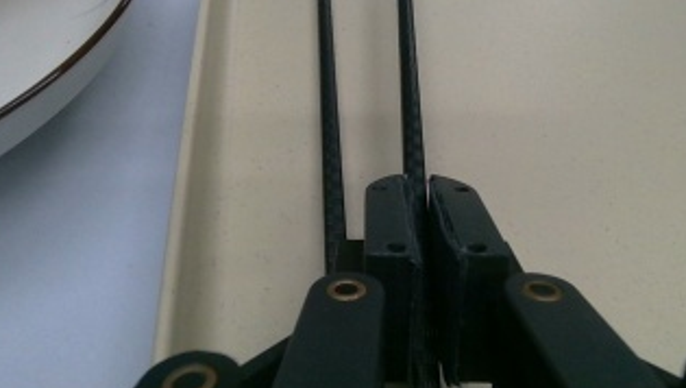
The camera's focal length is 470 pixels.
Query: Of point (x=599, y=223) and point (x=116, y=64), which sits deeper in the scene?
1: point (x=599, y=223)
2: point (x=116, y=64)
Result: 2
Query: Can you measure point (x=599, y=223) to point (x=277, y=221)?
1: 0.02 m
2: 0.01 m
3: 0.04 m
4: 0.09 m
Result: 4
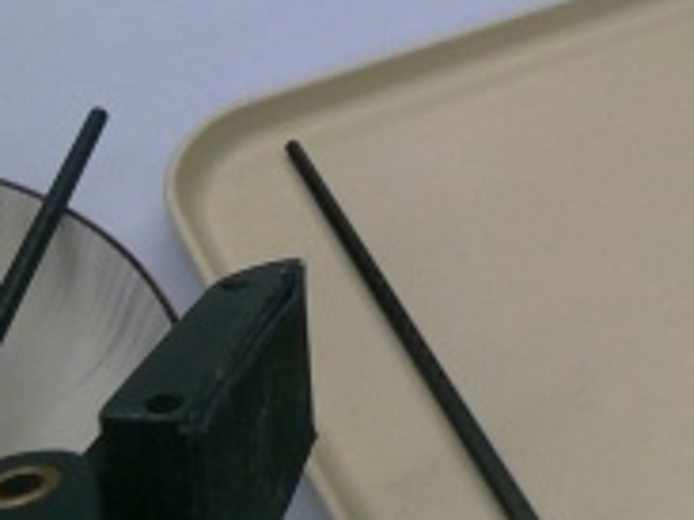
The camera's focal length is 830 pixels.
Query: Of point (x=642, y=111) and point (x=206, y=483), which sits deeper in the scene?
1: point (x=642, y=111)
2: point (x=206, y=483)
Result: 1
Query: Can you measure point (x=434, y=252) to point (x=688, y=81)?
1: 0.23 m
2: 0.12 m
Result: 2
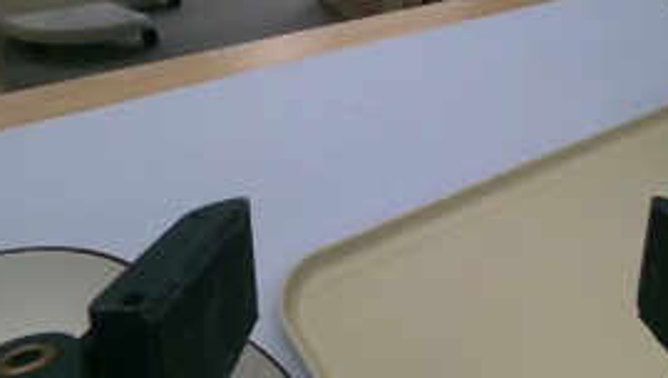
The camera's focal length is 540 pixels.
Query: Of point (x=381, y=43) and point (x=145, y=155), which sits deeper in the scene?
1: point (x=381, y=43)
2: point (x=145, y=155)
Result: 1
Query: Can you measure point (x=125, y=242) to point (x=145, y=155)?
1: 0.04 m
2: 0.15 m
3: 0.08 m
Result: 3
